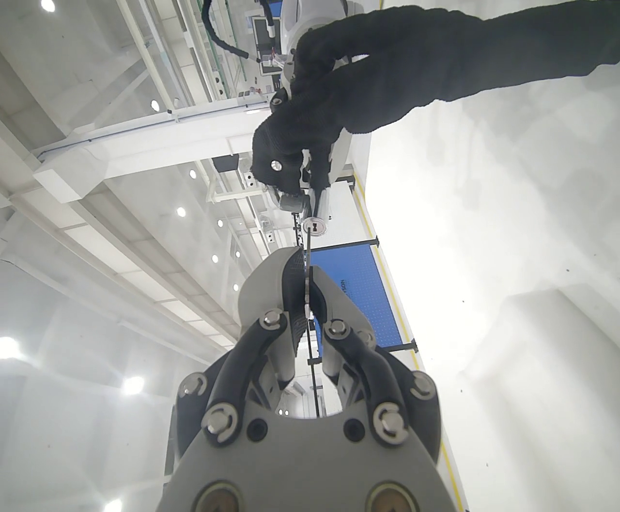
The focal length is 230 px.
Query: Who's closer to the camera, the spot at pixel (x=559, y=239) or the keyhole located at (x=315, y=225)?
Result: The keyhole located at (x=315, y=225)
Query: Give me the depth of the spot at pixel (x=192, y=242). (Unit: cm)
Result: 538.0 cm
Query: Tell me whether the key located at (x=307, y=291) is closer to the camera than the lock located at (x=317, y=203).
Result: Yep
Query: does the spot at pixel (x=533, y=303) sit closer to the lens than the spot at pixel (x=241, y=183) does
Result: Yep
Query: Who is nearer to the camera, the spot at pixel (x=483, y=270) or the spot at pixel (x=170, y=250)?
Result: The spot at pixel (x=483, y=270)
Query: If I'm looking through this camera, how far away is the spot at pixel (x=73, y=466)? (Unit: cm)
Result: 305.2 cm
